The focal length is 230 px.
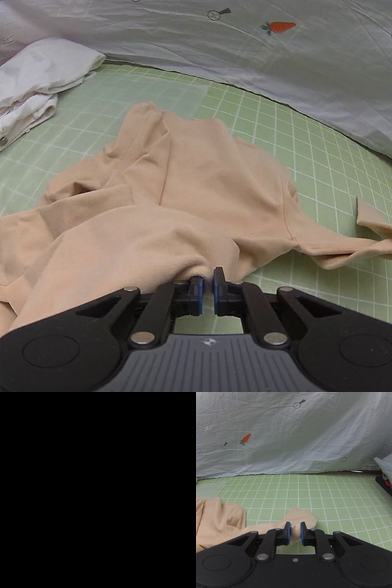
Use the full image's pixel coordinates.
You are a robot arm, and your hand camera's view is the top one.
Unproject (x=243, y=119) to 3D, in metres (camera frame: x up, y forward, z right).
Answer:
(0.141, 0.391, 0.084)

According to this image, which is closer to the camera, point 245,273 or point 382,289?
point 245,273

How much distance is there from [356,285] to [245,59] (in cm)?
49.6

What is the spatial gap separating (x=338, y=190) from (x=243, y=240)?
0.807 ft

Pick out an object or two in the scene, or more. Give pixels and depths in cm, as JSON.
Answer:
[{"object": "beige garment", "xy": [178, 187], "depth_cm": 25.9}]

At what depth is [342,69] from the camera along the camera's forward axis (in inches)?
14.30

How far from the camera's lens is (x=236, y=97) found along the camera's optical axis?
1.442ft

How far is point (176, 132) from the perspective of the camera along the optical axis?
30.9 cm

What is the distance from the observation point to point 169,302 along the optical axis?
0.08 metres

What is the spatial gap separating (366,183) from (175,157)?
376 millimetres

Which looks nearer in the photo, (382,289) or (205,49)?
(382,289)

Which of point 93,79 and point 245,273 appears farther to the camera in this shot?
point 93,79

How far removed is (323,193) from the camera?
31.5 cm

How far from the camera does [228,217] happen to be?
23.1cm

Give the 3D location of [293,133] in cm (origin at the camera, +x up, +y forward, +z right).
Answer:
(12.6, 39.8, 18.7)

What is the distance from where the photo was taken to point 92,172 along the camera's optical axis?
9.72 inches

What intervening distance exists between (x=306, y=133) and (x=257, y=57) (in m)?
0.21

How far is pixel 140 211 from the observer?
0.17 m
